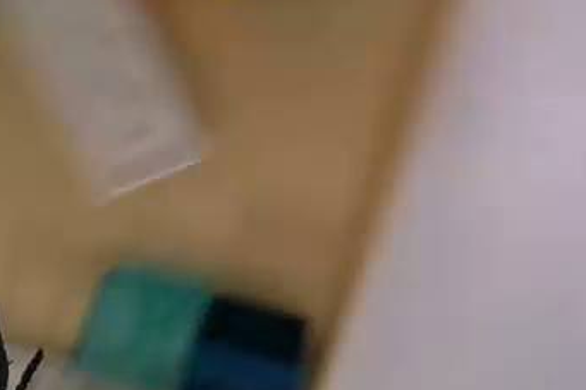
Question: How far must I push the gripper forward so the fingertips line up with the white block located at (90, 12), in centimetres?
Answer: I'd say 9.9 centimetres.

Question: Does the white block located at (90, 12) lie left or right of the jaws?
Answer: Left, no doubt.

